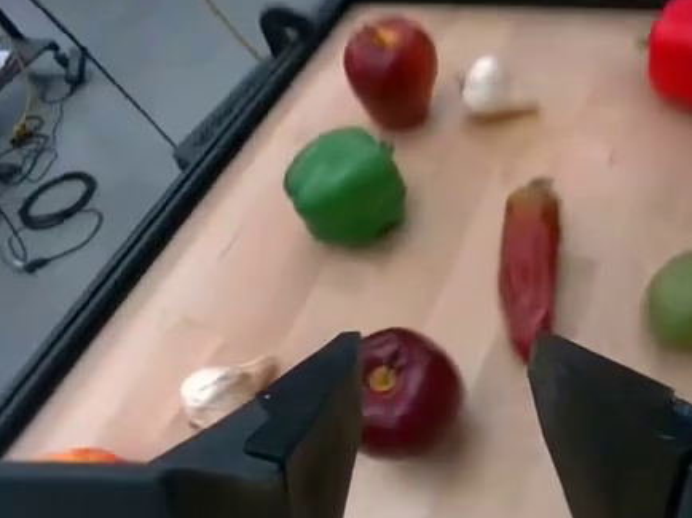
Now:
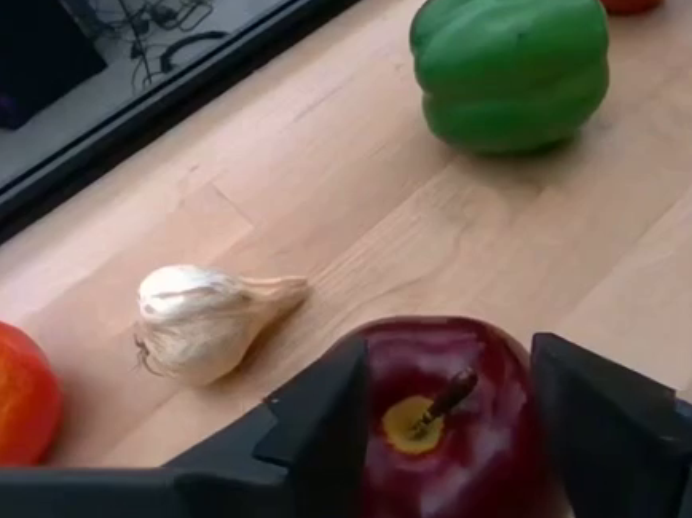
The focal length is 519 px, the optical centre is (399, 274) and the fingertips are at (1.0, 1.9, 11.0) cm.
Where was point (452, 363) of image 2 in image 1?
[388, 349]
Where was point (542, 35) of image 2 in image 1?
[359, 176]
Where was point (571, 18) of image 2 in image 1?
[371, 163]
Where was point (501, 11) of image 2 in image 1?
[333, 171]
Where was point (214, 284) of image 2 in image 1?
[226, 373]
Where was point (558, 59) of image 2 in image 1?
[372, 185]
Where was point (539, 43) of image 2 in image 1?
[359, 180]
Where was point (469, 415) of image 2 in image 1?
[404, 366]
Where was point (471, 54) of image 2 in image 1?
[325, 196]
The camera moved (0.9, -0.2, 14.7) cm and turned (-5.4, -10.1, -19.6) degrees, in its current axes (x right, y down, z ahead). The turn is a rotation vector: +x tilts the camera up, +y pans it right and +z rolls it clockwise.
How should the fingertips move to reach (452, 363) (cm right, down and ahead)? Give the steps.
In image 1: (388, 349)
Lens distortion: small
Corrected for the turn = (388, 349) rotated by (5.4, 10.1, 19.6) degrees = (462, 308)
Disparity in y = 308 - 363 = -55 px
Pixels from centre = 308 - 274 = 34 px
Depth = (focal length * move down - pixels from centre * move ahead) / disparity = (519 * (-0.2) - 34 * 14.7) / (-55) = (-103.8 - 499.8) / (-55) = -603.6 / (-55) = 11.0 cm
Right of the camera = (x - centre x) * depth / focal length = (452 - 399) * 11.0 / 519 = 1.1 cm
Down from the camera = (y - centre y) * depth / focal length = (363 - 274) * 11.0 / 519 = 1.9 cm
From the fingertips = (right, down, depth) - fingertips = (1.1, 1.9, 11.0) - (1.0, 1.9, 11.0) = (0.1, 0.0, 0.0) cm
Would the fingertips close on that exact spot? yes
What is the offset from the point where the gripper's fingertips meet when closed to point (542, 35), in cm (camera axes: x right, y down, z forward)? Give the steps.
In image 1: (359, 176)
Lens distortion: small
Corrected for the turn = (359, 176) rotated by (5.4, 10.1, 19.6) degrees = (494, 132)
Disparity in y = 132 - 35 = 97 px
Pixels from centre = 132 - 274 = -142 px
Depth = (focal length * move down - pixels from centre * move ahead) / disparity = (519 * (-0.2) - (-142) * 14.7) / 97 = (-103.8 - (-2087.4)) / 97 = 1983.6 / 97 = 20.4 cm
Right of the camera = (x - centre x) * depth / focal length = (542 - 399) * 20.4 / 519 = 5.6 cm
Down from the camera = (y - centre y) * depth / focal length = (35 - 274) * 20.4 / 519 = -9.4 cm
From the fingertips = (right, down, depth) - fingertips = (5.6, -9.4, 20.4) - (1.0, 1.9, 11.0) = (4.6, -11.3, 9.4) cm
Would the fingertips close on that exact spot? no
